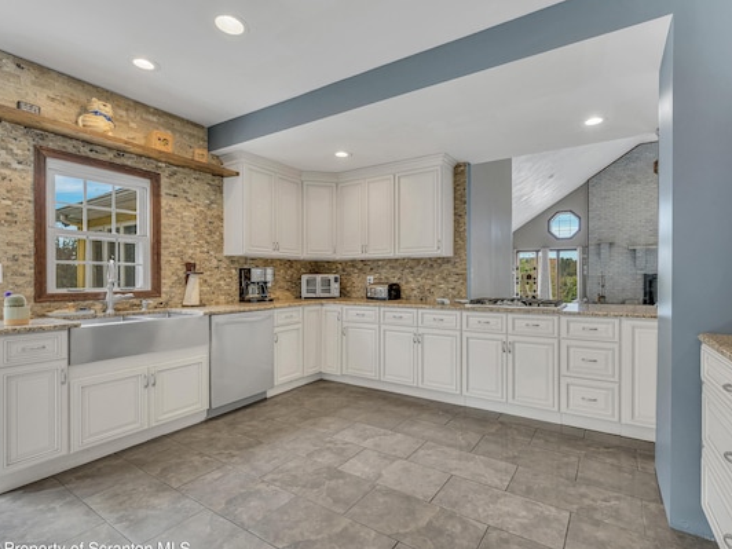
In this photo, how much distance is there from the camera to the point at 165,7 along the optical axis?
2165 mm

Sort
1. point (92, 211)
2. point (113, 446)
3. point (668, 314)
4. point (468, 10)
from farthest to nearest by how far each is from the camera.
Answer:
point (92, 211), point (113, 446), point (468, 10), point (668, 314)

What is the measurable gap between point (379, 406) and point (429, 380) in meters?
0.53

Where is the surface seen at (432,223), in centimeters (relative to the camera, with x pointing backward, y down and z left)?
(-384, -52, -70)

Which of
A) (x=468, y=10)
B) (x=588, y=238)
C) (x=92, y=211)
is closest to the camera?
(x=468, y=10)

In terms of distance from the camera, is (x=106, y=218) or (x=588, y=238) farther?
(x=588, y=238)

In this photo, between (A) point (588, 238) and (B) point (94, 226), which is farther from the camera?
(A) point (588, 238)

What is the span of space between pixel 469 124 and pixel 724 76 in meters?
1.67

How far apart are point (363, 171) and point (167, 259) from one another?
221 cm

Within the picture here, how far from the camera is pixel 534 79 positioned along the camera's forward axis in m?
2.29

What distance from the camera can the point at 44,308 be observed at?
2.79 m

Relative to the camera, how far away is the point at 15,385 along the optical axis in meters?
2.14

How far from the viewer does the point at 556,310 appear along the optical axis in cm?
290

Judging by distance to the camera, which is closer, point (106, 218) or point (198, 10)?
point (198, 10)

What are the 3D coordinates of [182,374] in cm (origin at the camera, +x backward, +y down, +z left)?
(-293, 76, 138)

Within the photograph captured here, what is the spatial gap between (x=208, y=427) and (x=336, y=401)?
3.56 feet

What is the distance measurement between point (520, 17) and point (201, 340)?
121 inches

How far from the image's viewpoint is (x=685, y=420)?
1.62m

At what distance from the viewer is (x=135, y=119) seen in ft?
10.9

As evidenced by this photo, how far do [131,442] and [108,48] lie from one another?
2594 millimetres

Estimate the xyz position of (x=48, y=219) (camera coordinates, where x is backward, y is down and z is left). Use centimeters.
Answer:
(-284, -39, 224)

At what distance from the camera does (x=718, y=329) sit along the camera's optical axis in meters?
1.56

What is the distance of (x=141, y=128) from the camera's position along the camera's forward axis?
132 inches
